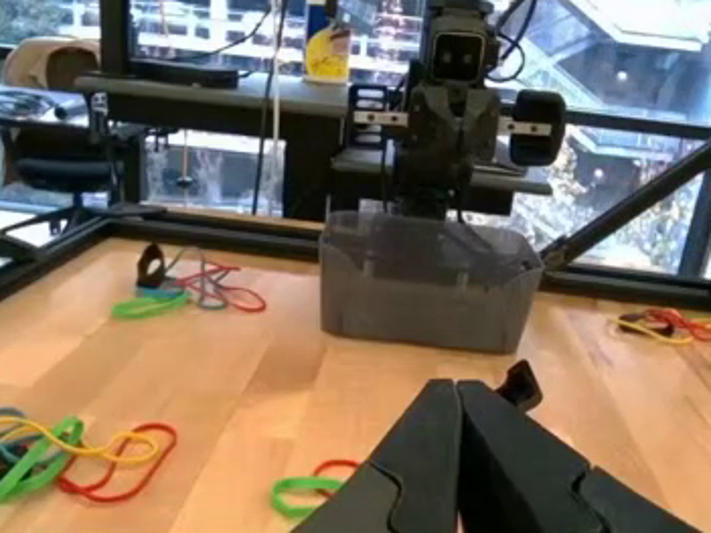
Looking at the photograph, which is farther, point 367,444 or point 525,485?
point 367,444

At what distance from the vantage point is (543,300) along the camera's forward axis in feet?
2.358

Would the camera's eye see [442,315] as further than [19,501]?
Yes

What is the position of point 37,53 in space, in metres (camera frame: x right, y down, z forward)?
(-1.274, -0.851, 2.699)

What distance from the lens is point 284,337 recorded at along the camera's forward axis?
562 mm

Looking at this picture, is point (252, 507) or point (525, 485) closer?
point (525, 485)

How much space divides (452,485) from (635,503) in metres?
0.018

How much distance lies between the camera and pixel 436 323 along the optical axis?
0.563 meters

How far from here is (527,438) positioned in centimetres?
8.0

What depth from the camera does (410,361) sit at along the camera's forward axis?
1.779 ft

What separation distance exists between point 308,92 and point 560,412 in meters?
0.819

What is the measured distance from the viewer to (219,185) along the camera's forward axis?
273.4 centimetres

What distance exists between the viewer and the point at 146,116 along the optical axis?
107.7cm

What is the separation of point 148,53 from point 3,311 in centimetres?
76.3

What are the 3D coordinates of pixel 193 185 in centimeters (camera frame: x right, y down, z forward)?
(-66.4, -33.0, 274.0)

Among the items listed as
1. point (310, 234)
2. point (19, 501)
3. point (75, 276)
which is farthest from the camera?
point (310, 234)

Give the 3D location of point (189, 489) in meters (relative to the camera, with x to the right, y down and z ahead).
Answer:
(-0.092, 0.124, 0.361)

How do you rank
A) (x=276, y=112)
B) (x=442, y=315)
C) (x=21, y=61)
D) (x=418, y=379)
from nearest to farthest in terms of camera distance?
1. (x=418, y=379)
2. (x=442, y=315)
3. (x=276, y=112)
4. (x=21, y=61)

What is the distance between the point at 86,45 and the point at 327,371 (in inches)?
105.68

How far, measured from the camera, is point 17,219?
11.451 ft

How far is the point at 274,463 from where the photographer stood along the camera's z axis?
1.287 feet

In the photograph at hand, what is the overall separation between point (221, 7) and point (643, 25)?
1856 mm

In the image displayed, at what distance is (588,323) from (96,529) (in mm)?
508
